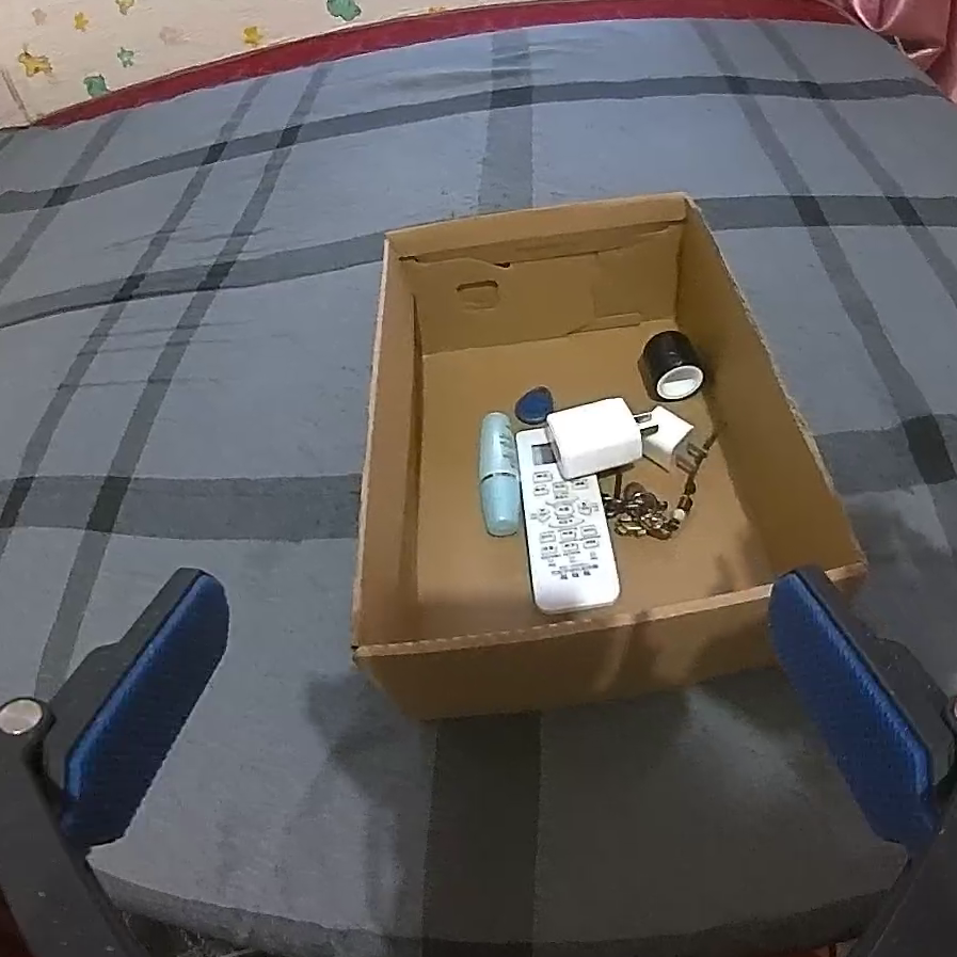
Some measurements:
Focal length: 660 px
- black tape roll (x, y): (675, 366)
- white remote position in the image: (569, 535)
